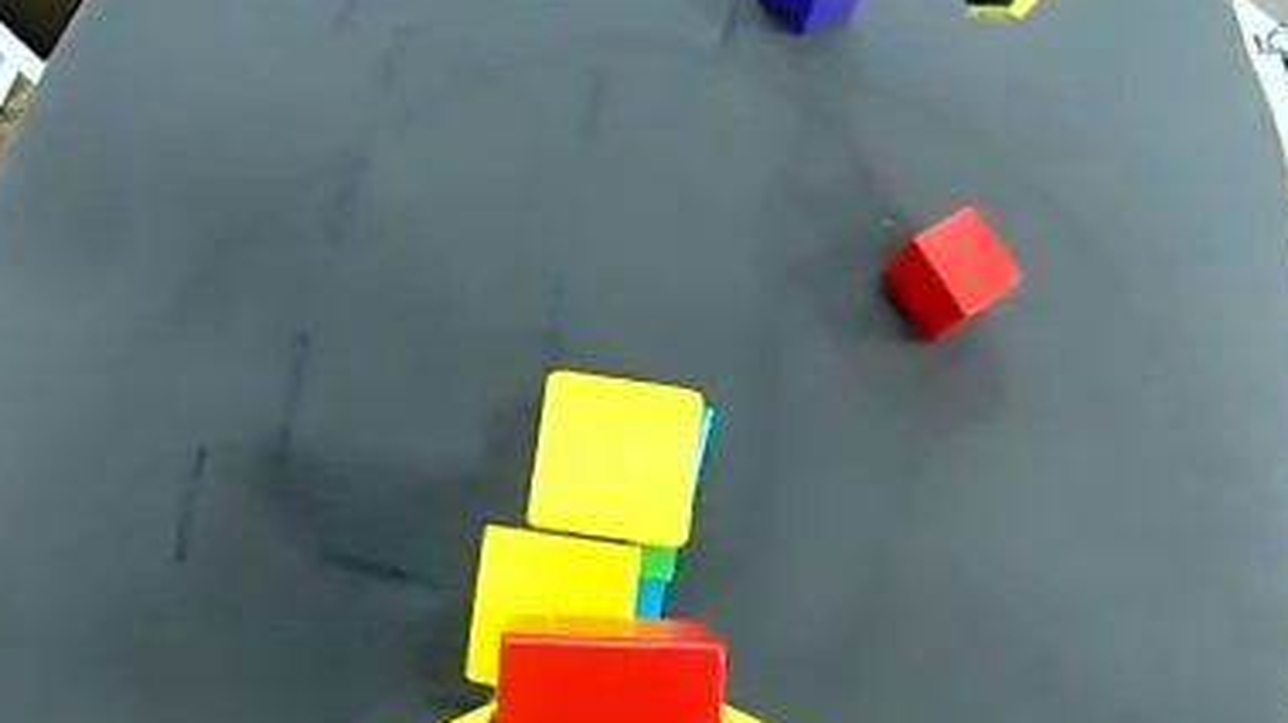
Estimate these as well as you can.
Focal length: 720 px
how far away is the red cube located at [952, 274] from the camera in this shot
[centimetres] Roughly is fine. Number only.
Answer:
20
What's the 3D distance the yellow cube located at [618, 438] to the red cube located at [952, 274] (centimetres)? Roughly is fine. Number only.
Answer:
14
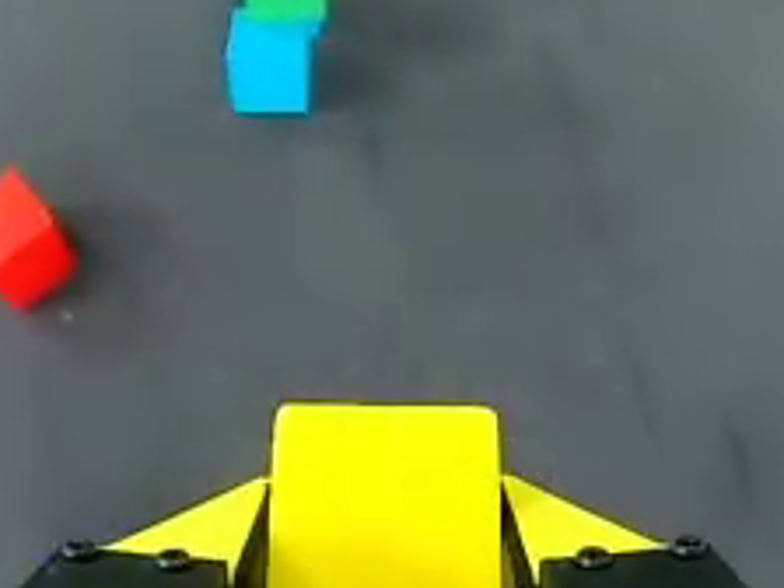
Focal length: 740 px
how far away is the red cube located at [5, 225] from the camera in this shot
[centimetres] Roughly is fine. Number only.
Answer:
22
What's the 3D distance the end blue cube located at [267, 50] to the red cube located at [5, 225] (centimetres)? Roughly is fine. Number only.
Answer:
11
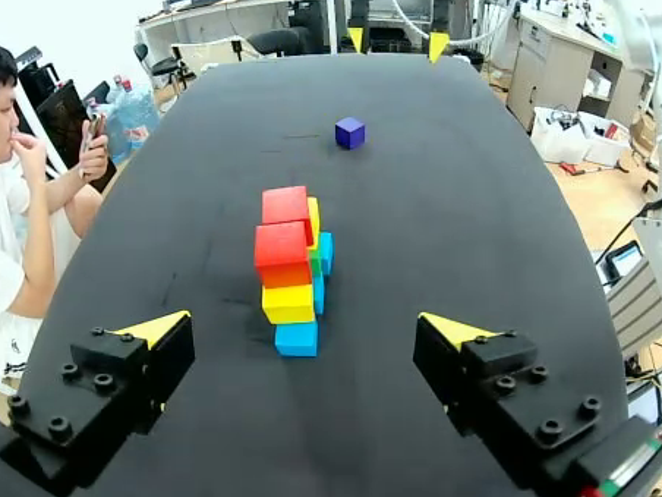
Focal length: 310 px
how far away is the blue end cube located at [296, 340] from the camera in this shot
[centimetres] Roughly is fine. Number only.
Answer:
22
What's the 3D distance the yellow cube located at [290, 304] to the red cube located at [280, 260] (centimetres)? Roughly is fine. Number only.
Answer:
3
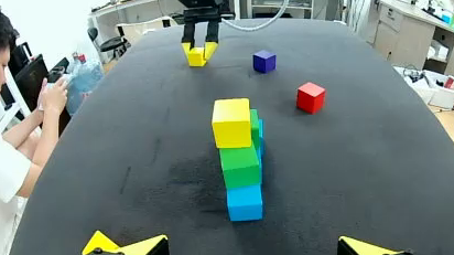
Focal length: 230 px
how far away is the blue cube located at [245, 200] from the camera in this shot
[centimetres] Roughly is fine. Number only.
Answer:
20
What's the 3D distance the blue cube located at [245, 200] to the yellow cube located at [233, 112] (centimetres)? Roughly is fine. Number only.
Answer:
8
